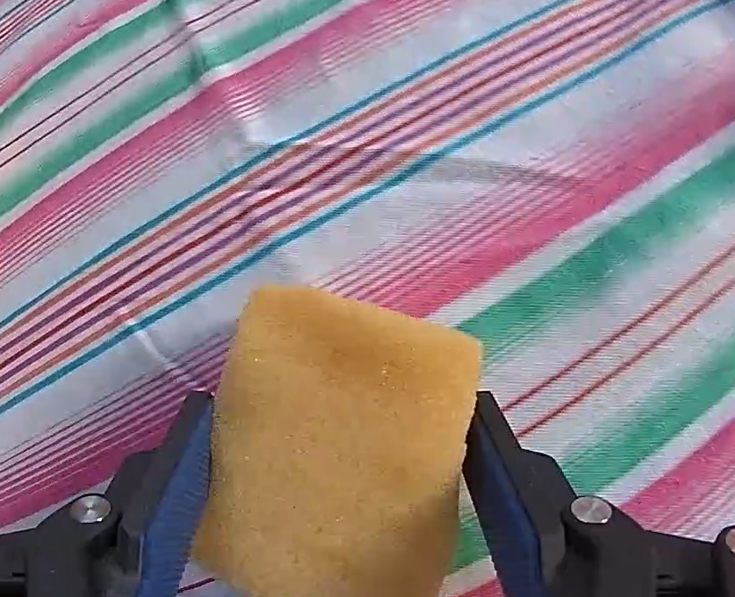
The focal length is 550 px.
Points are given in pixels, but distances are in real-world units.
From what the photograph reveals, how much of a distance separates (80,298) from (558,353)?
0.15 meters

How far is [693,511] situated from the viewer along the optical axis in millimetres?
115

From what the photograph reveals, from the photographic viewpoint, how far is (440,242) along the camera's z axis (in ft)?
0.49

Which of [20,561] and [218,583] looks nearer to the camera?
[20,561]

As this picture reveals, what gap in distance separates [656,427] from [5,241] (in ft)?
0.76

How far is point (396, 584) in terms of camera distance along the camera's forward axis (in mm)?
96

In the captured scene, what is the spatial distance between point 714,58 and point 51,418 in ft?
0.84

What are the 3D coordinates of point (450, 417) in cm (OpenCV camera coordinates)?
(1.6, 2.3, 10.3)

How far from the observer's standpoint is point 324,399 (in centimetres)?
10.6

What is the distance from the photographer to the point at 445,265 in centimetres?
14.8

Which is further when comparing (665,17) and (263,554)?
(665,17)

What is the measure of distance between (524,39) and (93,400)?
0.603ft

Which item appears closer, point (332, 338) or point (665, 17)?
point (332, 338)

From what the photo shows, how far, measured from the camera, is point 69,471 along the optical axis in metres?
0.15

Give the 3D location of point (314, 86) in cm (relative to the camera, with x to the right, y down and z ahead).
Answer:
(-1.7, -7.0, 17.2)

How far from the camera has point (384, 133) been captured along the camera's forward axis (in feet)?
0.53

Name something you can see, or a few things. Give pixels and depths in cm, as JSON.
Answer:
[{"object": "yellow sponge block", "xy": [340, 463], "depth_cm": 10.3}]

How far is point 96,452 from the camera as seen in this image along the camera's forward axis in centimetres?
15.1
